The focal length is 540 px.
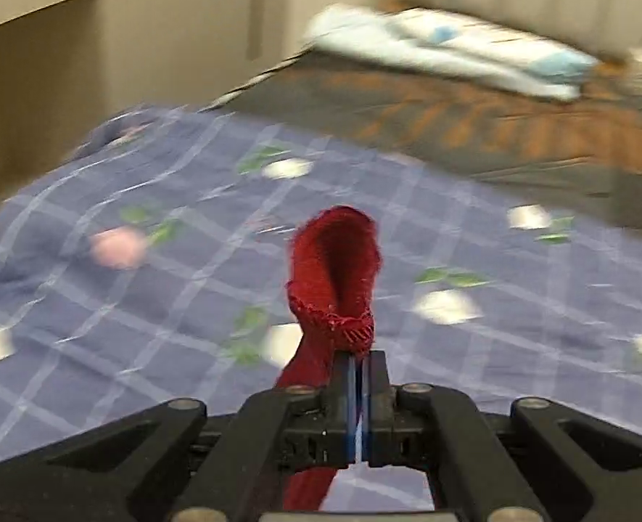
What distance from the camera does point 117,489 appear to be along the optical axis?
0.218 ft

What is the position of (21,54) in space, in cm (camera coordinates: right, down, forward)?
(-85.5, -56.4, 126.7)

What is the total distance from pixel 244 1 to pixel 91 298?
1480 millimetres

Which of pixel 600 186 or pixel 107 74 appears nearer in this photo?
pixel 600 186

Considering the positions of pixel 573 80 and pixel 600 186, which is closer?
pixel 600 186

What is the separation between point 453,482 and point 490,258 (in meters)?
0.535

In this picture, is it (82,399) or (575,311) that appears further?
(575,311)

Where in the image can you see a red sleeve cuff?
(335, 274)

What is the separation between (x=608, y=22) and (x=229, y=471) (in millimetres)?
1681

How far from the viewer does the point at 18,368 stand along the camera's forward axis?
428 millimetres

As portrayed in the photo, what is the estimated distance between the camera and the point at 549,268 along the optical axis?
0.572 m

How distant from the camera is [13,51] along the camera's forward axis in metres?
1.274

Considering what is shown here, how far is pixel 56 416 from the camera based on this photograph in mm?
398

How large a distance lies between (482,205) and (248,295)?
1.053ft

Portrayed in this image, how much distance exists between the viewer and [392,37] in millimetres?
1184

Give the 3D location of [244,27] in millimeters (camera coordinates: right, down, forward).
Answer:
(-274, -803, 1731)

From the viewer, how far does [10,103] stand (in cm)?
139.2

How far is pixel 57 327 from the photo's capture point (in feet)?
1.525
